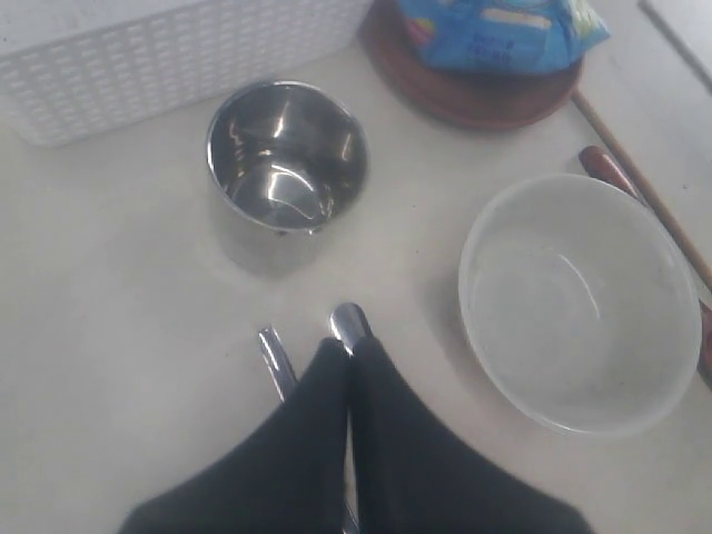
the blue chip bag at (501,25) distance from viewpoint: 11.9 inches.
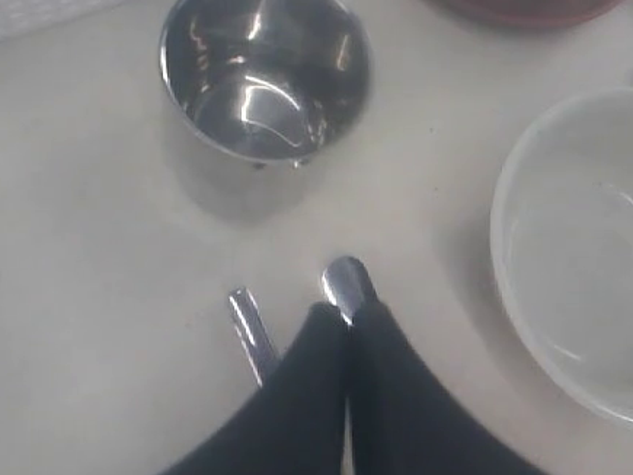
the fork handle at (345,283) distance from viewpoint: 11.6 inches.
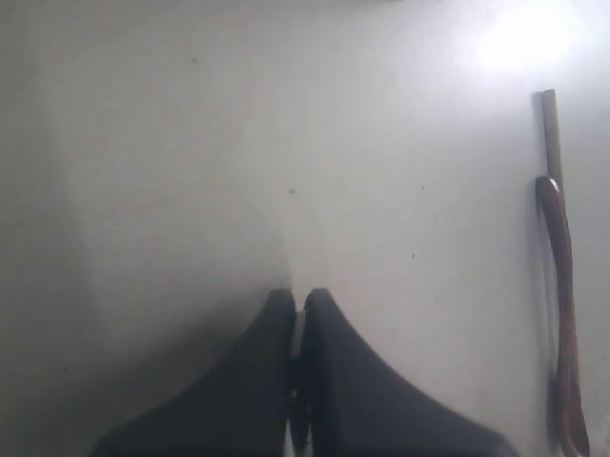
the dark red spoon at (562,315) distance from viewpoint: 11.1 inches.
